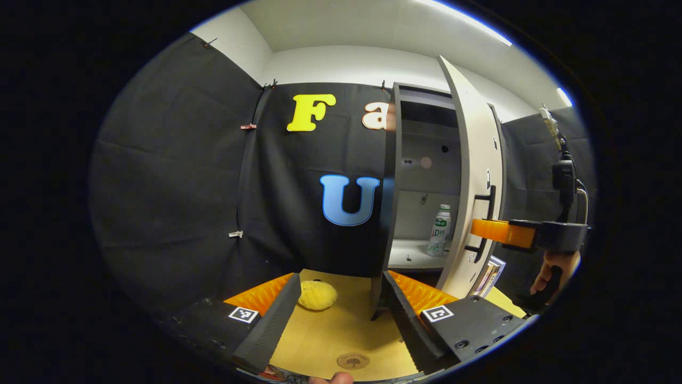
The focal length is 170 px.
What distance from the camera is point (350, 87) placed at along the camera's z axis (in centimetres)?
93.8

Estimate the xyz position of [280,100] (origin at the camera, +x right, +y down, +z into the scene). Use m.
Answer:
(-0.406, -0.736, 0.961)

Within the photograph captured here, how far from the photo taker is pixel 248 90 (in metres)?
0.793

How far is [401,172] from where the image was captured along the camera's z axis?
71.0cm

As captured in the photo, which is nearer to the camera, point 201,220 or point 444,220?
point 444,220

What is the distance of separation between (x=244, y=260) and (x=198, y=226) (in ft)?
1.544

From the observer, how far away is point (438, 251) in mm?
507

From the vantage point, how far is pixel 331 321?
0.490 meters

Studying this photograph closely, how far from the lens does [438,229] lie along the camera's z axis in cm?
51.1

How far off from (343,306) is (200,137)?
1091 mm

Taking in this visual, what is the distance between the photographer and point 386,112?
0.924 m

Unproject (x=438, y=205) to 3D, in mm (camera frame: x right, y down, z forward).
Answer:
(445, 59, 674)

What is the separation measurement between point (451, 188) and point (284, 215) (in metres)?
0.901

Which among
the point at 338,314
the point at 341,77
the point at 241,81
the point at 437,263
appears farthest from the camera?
the point at 341,77

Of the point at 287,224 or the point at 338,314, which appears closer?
the point at 338,314

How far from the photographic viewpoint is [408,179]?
703 mm

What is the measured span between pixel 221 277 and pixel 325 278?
61.3cm
